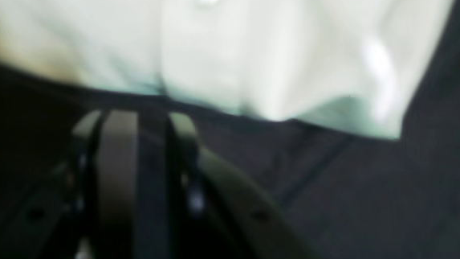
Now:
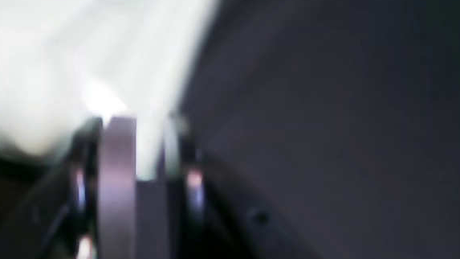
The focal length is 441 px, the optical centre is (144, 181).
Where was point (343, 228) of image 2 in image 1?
out of view
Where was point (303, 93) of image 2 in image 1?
out of view
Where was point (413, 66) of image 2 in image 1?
out of view
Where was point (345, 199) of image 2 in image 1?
out of view
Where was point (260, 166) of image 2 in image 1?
out of view
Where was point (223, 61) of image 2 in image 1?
out of view
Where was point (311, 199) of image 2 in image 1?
out of view
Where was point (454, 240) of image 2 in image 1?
out of view
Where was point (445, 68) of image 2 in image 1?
out of view
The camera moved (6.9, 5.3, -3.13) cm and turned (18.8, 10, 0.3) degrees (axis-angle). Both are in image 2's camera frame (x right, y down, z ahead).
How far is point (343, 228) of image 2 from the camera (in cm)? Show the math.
In image 1: out of view, so can't triangulate
Depth by eye ≈ 23.0 cm
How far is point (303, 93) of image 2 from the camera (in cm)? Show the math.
In image 1: out of view, so can't triangulate
Depth by eye ≈ 24.1 cm
